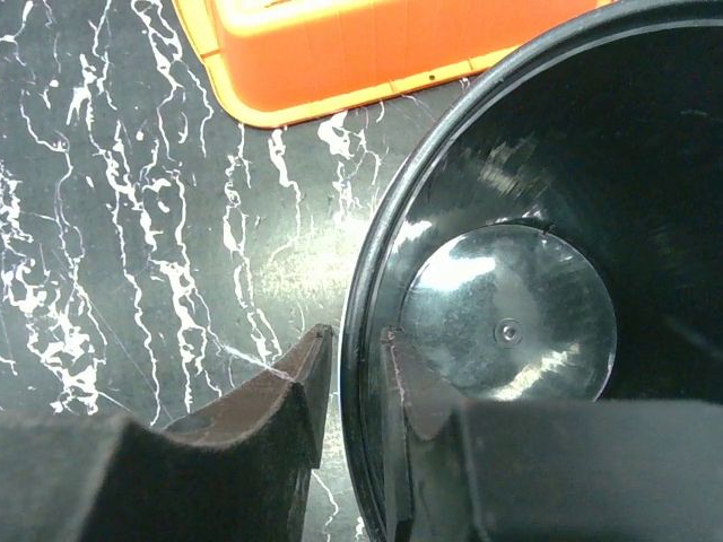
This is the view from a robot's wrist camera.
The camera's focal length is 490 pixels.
How much distance lies between the spot at (320, 134) and the spot at (101, 325), point to point in millimetres? Leave out the unit.
255
What's the camera's distance to the spot at (85, 35) in millimetres? Leave out the unit.
449
Please report the distance between the lens and the spot at (101, 325). Answer in millimetres. Leave out the unit.
432
Note to self: check how much farther the spot at (668, 143) is from the camera than the spot at (238, 444). Answer in millimetres. Leave out the unit.
153
What distance separates the spot at (395, 46) from the camera in millimetres? Leave out the unit.
397
distance the spot at (238, 444) and the spot at (395, 46)
Answer in millimetres. Leave out the unit.
394
How far does the camera sit from the spot at (320, 134) in millimetres? Leave out the unit.
443
